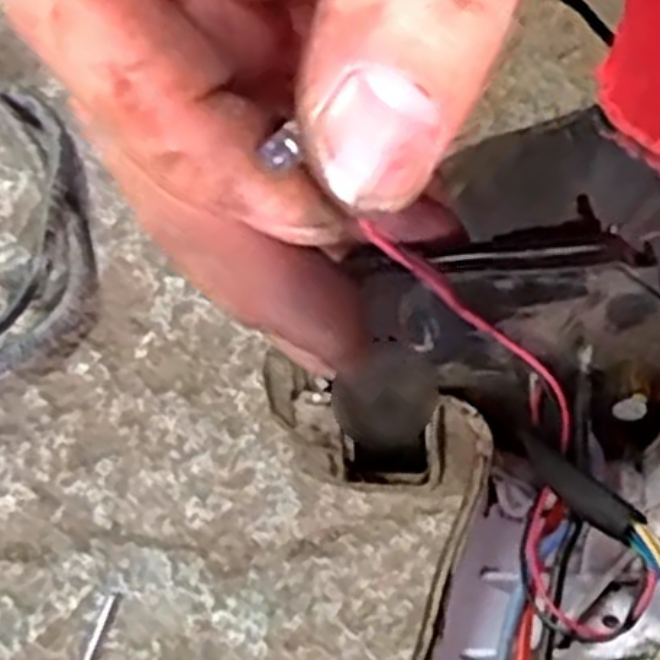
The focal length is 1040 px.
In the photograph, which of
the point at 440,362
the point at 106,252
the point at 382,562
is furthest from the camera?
the point at 106,252

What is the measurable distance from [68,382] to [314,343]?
12.30 inches

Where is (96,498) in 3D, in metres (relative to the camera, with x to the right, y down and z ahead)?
(-0.093, 0.067, 0.419)

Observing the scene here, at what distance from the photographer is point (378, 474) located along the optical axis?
0.203m

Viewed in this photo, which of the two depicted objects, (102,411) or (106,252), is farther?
(106,252)

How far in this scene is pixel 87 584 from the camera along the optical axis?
39.7 cm

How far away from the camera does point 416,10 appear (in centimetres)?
13.7

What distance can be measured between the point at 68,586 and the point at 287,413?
235 millimetres

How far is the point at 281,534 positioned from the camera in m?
0.401

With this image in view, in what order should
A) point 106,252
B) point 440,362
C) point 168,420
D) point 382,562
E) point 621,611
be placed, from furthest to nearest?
point 106,252 → point 168,420 → point 382,562 → point 440,362 → point 621,611

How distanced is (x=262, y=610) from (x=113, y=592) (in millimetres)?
57

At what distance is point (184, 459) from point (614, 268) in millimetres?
284

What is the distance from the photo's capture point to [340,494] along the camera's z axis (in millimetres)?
407

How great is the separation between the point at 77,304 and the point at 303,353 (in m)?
0.329

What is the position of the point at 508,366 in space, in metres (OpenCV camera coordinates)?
(0.033, 0.007, 0.188)

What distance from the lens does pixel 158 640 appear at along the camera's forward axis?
38.0 cm

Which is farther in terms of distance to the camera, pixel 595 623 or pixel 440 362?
pixel 440 362

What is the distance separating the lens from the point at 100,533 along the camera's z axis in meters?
0.409

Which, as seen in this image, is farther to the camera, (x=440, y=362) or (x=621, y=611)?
(x=440, y=362)

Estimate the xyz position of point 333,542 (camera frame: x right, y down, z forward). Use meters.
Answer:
(0.001, 0.081, 0.396)

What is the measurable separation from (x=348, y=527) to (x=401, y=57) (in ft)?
0.932

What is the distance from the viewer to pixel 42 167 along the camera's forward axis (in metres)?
0.517

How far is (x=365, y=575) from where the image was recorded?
38.6 centimetres
